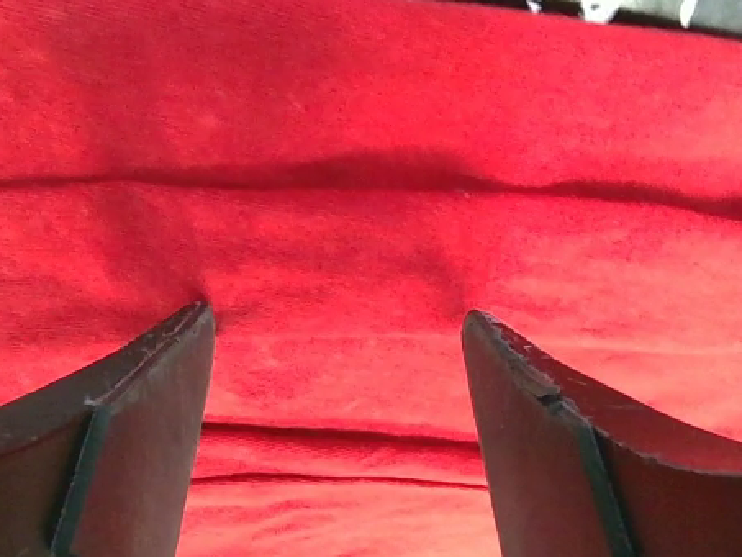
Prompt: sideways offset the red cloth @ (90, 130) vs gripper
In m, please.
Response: 0.047 meters to the left

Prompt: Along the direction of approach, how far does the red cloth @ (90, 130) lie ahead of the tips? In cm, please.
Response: about 1.3 centimeters

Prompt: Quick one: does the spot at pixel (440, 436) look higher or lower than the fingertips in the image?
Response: lower

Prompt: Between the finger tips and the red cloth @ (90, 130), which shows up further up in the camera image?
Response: the red cloth @ (90, 130)

